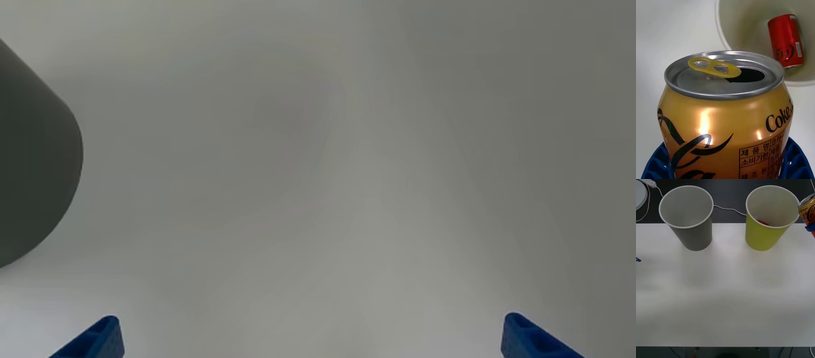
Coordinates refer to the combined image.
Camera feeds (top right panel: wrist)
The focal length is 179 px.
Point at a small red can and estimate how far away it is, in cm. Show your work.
Position in the image: (786, 40)
Edge pixels: (781, 15), (791, 67)
Size in the image = √((791 − 781)² + (67 − 15)²) = 53 px
Real size ≈ 11.6 cm
Distance from the camera = focal length × real size / size in the image = 179 × 11.6 / 53 = 39.2 cm
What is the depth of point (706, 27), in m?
0.490
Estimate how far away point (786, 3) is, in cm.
38.3
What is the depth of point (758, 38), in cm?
45.9
